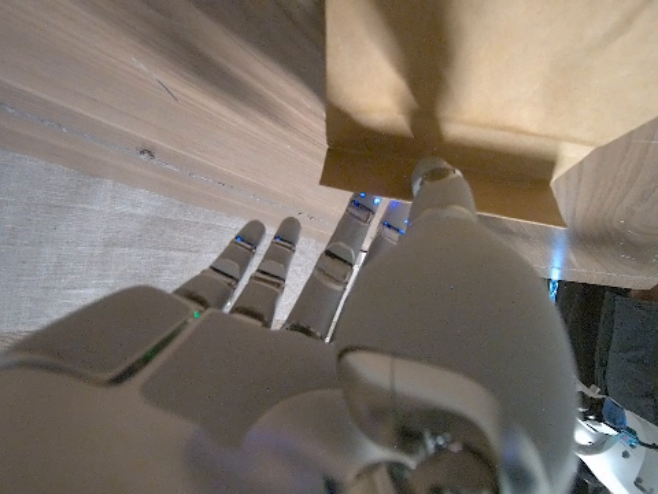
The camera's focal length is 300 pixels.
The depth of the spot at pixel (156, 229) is 60.6 cm.
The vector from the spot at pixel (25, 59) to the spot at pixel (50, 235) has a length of 41.6 cm.
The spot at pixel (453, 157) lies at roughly 15.0 cm from the camera.
